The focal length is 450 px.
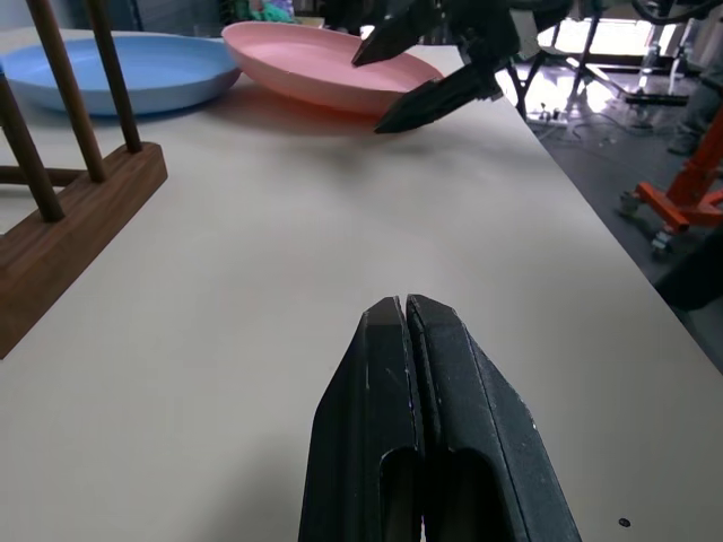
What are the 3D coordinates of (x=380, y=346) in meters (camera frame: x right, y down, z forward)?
(0.003, 0.012, 0.075)

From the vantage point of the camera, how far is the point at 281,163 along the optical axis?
0.950ft

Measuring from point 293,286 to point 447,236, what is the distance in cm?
8.6

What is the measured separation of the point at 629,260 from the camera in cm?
22.0

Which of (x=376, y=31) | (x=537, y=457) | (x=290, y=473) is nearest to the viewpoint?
(x=537, y=457)

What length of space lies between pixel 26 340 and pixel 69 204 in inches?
2.75

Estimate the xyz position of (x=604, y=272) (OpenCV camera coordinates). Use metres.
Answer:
(0.116, 0.000, 0.211)

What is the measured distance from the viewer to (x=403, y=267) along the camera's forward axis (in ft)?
0.67

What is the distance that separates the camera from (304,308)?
0.18 metres

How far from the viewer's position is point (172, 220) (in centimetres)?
22.9

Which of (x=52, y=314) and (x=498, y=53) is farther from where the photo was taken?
(x=498, y=53)

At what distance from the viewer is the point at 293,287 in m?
0.19

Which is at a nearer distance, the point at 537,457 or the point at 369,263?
the point at 537,457

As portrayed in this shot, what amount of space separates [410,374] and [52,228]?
0.18m

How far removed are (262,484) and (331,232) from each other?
132 millimetres

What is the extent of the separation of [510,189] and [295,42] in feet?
0.99

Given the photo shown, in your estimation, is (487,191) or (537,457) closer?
(537,457)

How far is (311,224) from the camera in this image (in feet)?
0.76

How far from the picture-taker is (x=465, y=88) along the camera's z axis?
0.968ft

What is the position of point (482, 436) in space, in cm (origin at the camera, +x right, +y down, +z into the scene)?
(1.7, 2.3, 6.1)

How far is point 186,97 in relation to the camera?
13.56 inches

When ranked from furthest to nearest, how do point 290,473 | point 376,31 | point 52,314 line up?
point 376,31
point 52,314
point 290,473

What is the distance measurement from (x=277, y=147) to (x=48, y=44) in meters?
0.15
